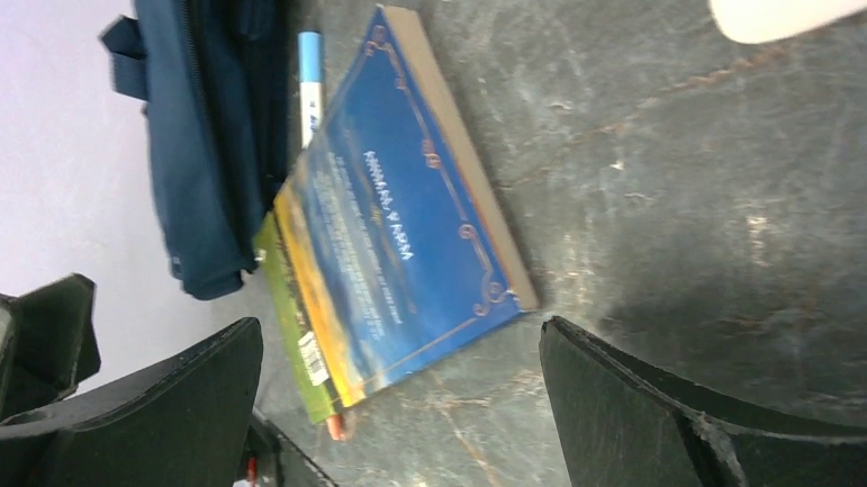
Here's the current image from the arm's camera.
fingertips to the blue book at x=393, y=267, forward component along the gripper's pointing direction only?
about 6.2 centimetres
